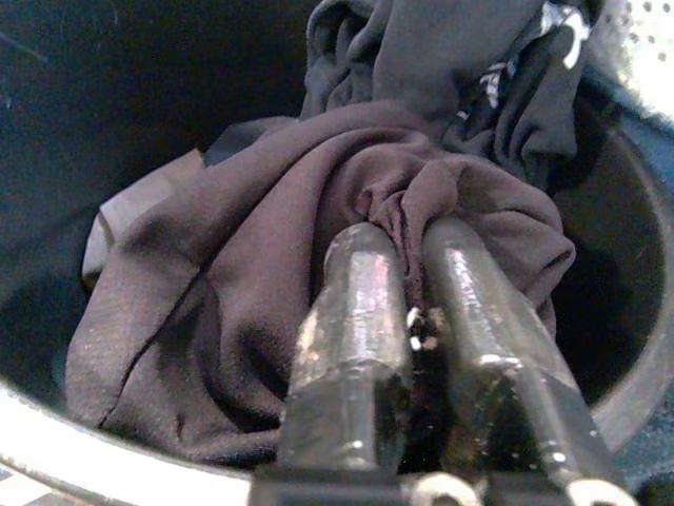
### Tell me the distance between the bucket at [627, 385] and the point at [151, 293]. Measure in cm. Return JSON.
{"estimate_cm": 13.0}

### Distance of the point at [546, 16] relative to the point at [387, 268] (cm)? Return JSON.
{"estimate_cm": 14.6}

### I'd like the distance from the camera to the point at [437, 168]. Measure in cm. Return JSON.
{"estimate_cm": 9.5}

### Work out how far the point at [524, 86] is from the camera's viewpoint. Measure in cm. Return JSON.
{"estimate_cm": 17.0}

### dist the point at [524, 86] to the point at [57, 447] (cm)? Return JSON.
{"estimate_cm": 19.2}

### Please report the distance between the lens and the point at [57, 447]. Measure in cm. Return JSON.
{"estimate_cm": 9.6}

